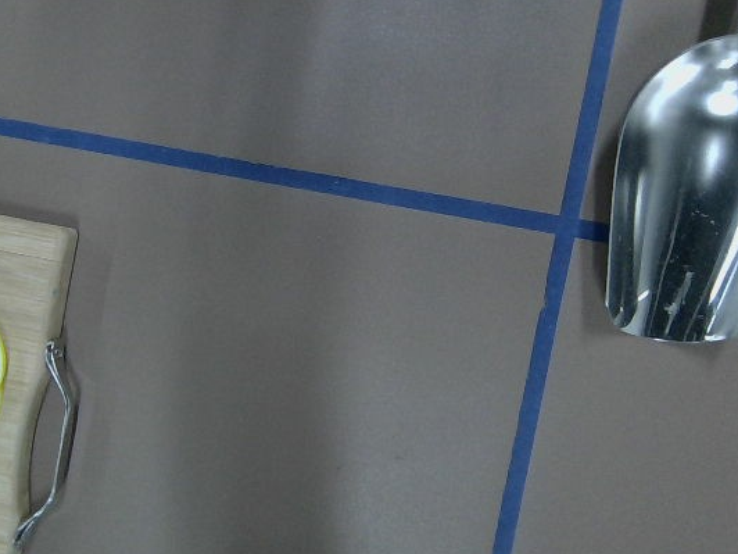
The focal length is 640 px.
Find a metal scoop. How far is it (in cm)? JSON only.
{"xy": [681, 202], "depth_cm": 31.4}
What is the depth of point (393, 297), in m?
0.348
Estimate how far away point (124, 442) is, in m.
0.362
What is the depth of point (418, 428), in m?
0.348
